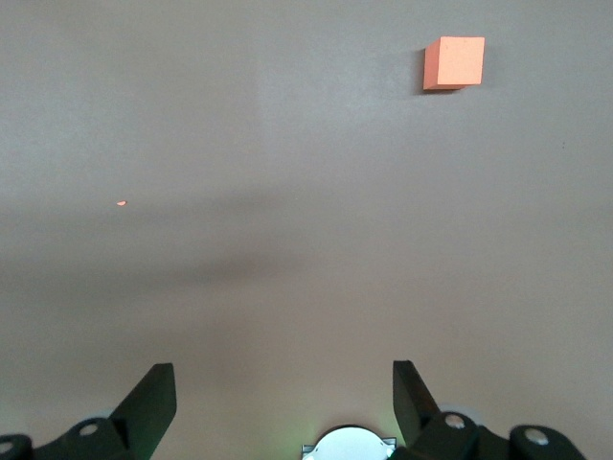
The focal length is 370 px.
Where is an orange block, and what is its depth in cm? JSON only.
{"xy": [454, 57], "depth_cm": 49.7}
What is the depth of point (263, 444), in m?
0.719
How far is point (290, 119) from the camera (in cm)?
56.9
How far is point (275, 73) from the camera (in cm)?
55.2
